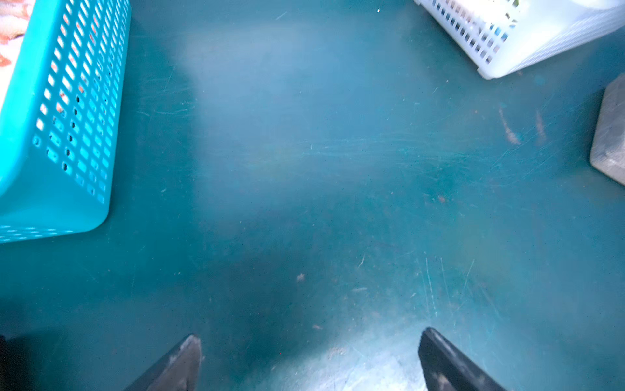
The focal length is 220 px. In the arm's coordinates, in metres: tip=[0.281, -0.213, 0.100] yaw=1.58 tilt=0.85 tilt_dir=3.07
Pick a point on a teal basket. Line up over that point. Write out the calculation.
Teal basket: pixel (59, 116)
Spot straight below the gripper: (295, 324)
Gap right in the image ≈ -0.156 m
Gap up in the image ≈ 0.118 m
Image right, in the arm's axes = (cos(yaw), sin(yaw)) = (cos(1.58), sin(1.58)) = (-0.009, 1.000)
Image up, in the arm's axes = (-sin(yaw), cos(yaw)) = (-1.000, -0.009)
Move = gap right × image right + gap up × image up = -0.156 × (-0.009, 1.000) + 0.118 × (-1.000, -0.009) = (-0.117, -0.157) m
Target = tip + move = (0.281, -0.213) + (-0.117, -0.157) = (0.164, -0.370) m
Distance to move = √((-0.117)² + (-0.157)²) = 0.196 m
Already lined up (within 0.02 m)? 0.196 ≥ 0.02, so no
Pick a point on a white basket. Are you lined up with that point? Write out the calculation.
White basket: pixel (508, 34)
Spot straight below the gripper: (295, 324)
Gap right in the image ≈ 0.223 m
Gap up in the image ≈ 0.269 m
Image right, in the arm's axes = (cos(yaw), sin(yaw)) = (cos(1.58), sin(1.58)) = (-0.009, 1.000)
Image up, in the arm's axes = (-sin(yaw), cos(yaw)) = (-1.000, -0.009)
Move = gap right × image right + gap up × image up = 0.223 × (-0.009, 1.000) + 0.269 × (-1.000, -0.009) = (-0.271, 0.221) m
Target = tip + move = (0.281, -0.213) + (-0.271, 0.221) = (0.010, 0.008) m
Distance to move = √((-0.271)² + 0.221²) = 0.350 m
Lined up (within 0.02 m)? 0.350 ≥ 0.02, so no
